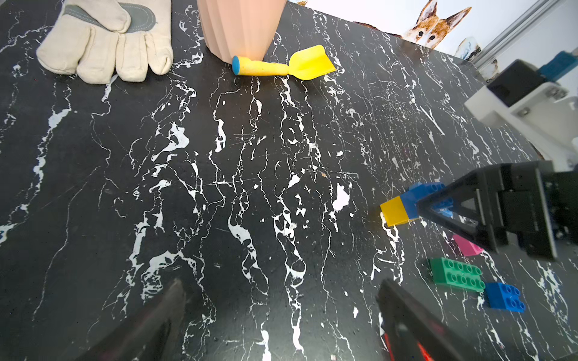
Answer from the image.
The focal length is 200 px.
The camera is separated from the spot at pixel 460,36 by 25.4 inches.
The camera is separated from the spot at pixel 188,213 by 8.8 inches.
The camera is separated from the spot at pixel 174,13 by 14.1 inches.
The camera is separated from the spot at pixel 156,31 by 12.3 inches.
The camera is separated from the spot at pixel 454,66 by 24.9 inches.
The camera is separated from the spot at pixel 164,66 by 11.3 inches.
